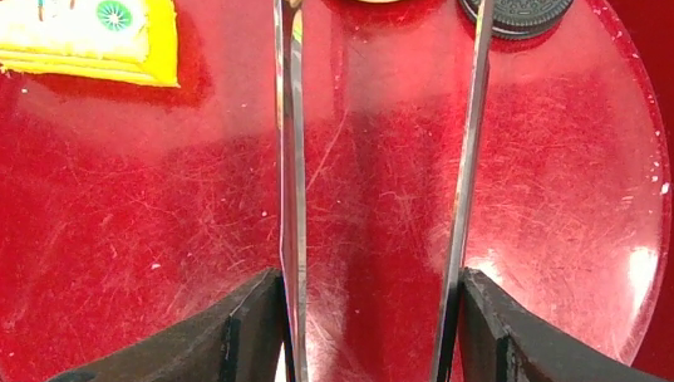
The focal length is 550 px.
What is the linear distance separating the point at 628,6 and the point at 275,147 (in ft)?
0.481

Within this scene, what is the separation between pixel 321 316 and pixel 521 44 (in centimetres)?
13.2

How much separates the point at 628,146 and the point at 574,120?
23mm

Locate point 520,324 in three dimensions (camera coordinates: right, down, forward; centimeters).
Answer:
(3.4, 2.4, 9.5)

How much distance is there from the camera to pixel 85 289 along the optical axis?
22.2 centimetres

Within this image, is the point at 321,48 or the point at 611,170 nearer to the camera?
the point at 611,170

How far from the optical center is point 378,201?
211 millimetres

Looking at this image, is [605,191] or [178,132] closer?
[605,191]

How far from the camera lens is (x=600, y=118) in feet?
0.663

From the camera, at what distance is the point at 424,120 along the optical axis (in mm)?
213

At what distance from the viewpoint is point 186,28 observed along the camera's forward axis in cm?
23.7

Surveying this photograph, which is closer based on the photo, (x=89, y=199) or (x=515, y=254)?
(x=515, y=254)

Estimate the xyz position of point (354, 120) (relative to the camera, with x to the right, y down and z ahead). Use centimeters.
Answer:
(0.8, -2.8, 21.8)

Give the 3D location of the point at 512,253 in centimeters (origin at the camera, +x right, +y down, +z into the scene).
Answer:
(6.7, 2.3, 19.9)

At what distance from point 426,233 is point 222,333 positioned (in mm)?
121

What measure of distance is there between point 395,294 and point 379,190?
4.0cm

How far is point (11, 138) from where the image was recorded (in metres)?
0.238

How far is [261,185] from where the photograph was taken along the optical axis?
0.219 meters

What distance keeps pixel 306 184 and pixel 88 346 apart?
4.12 inches

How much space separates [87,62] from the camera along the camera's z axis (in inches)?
8.50

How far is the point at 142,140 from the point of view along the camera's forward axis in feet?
0.754
